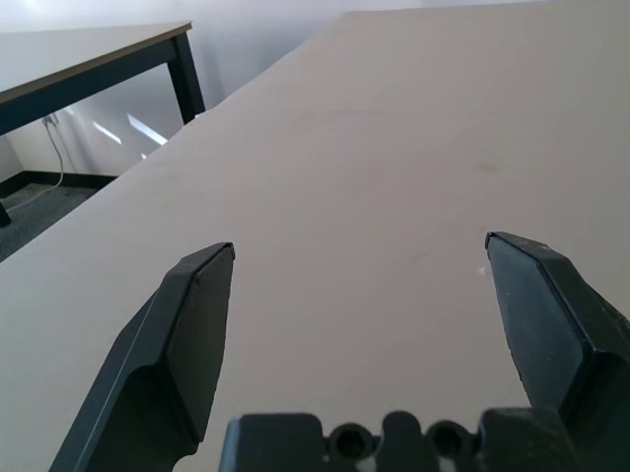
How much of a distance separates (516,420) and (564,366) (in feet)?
0.09

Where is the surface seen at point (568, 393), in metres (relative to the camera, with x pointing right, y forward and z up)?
(0.045, 0.078, -0.028)

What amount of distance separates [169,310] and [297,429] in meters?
0.04

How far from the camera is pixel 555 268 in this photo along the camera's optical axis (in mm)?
92

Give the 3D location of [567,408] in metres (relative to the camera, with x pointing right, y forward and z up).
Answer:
(0.045, 0.078, -0.031)

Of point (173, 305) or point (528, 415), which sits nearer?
point (528, 415)

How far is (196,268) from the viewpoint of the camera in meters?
0.10

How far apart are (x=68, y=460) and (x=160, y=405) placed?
19 mm

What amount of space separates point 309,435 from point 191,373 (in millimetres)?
35

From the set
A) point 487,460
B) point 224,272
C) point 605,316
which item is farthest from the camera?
point 224,272

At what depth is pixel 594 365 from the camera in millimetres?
73

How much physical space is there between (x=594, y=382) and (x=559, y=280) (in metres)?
0.02

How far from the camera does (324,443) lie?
0.06 metres

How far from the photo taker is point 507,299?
4.18 inches

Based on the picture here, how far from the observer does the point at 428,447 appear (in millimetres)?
59

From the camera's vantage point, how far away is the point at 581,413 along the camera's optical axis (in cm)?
7.7

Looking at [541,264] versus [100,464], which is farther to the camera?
[541,264]

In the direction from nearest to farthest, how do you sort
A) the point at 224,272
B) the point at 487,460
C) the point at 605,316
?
the point at 487,460 < the point at 605,316 < the point at 224,272

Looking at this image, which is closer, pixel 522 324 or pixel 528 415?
pixel 528 415

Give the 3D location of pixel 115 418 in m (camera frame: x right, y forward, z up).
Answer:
(-0.031, 0.070, -0.029)

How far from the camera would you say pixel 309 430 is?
63mm

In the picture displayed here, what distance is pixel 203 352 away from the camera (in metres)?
0.10
